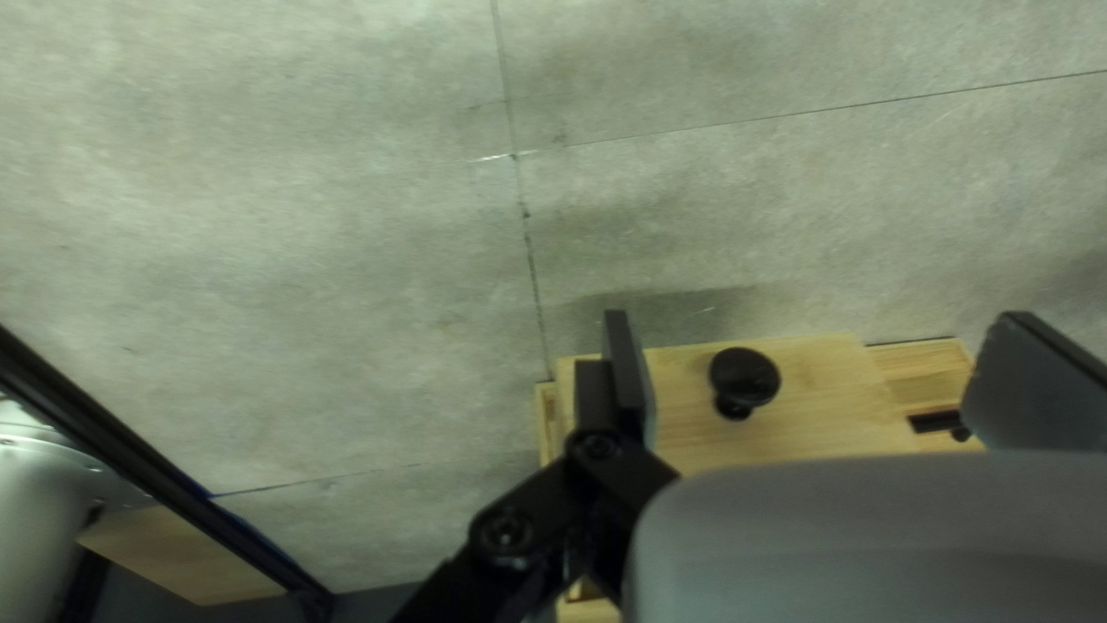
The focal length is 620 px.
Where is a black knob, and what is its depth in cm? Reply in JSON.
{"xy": [744, 372], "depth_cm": 26.7}
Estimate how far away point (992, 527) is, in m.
0.070
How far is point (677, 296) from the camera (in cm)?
40.6
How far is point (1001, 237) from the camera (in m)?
0.398
